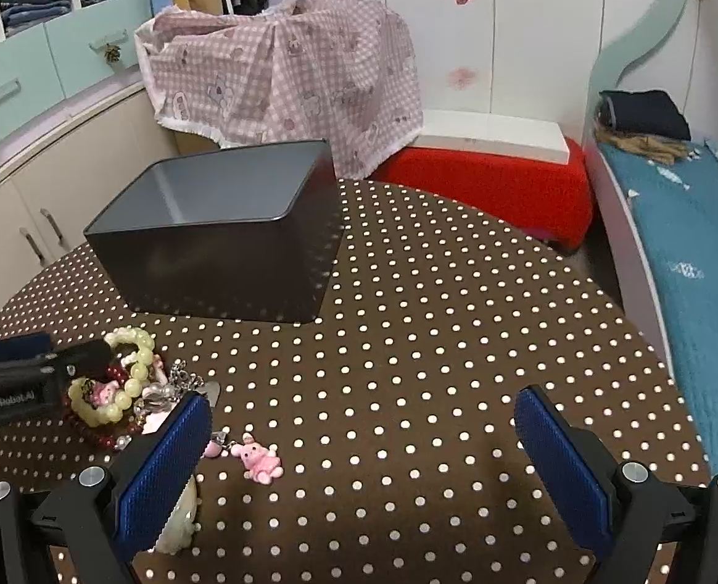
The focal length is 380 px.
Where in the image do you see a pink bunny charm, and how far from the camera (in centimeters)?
(258, 457), 15.0 centimeters

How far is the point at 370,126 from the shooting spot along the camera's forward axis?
106.3 cm

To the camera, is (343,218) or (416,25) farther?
(416,25)

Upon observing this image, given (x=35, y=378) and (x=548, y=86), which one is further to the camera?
(x=548, y=86)

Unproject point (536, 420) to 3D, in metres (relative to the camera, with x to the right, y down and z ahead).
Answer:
(0.052, 0.037, 0.098)

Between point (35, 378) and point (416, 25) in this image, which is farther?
point (416, 25)

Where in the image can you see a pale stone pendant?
[178, 528]

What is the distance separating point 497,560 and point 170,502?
11.6cm

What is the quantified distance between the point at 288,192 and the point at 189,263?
67mm

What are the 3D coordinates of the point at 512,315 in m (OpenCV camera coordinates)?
(0.084, 0.013, 0.198)

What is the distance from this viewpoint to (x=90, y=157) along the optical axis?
2.385 feet

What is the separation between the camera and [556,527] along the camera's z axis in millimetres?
116

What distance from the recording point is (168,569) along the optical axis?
0.379ft

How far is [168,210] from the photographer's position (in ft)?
0.614

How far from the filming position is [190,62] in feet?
2.457

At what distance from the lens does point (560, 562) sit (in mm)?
105

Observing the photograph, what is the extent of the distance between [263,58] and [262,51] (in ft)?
0.052

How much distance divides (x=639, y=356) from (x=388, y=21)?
123.0 centimetres

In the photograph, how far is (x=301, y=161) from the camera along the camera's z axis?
0.207m
